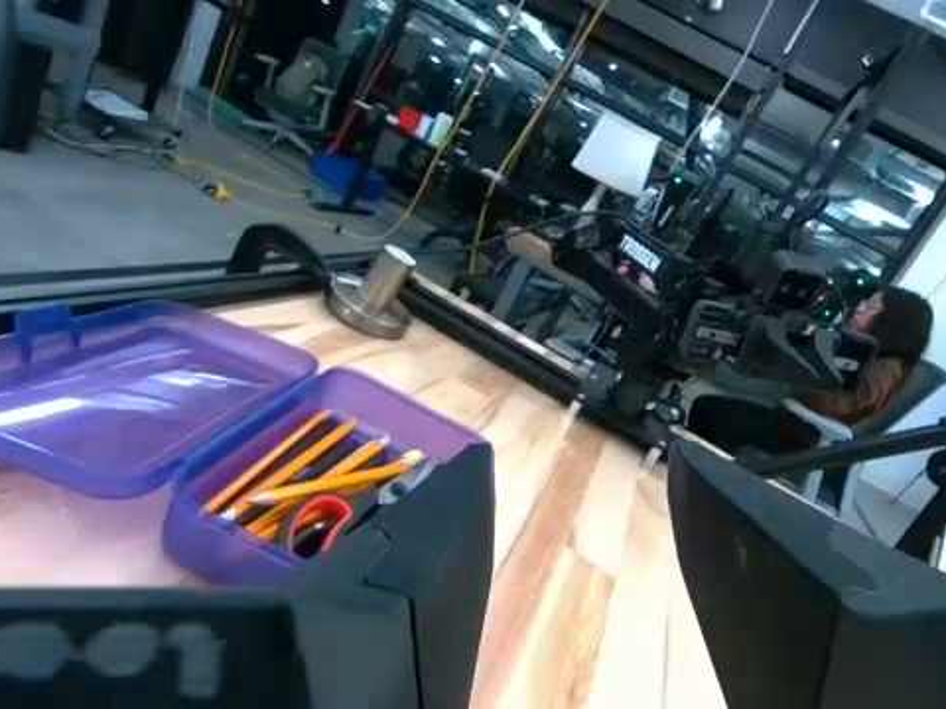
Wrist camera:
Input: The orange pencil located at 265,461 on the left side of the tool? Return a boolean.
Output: True
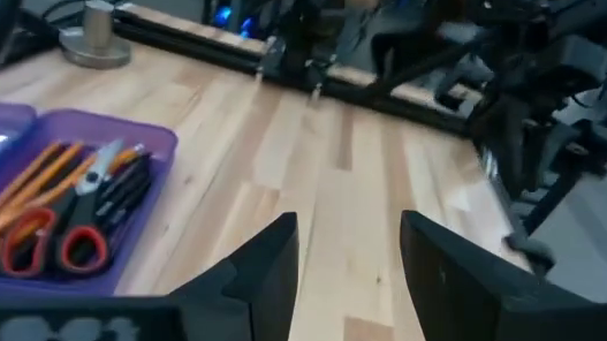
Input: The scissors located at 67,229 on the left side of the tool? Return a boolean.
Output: True
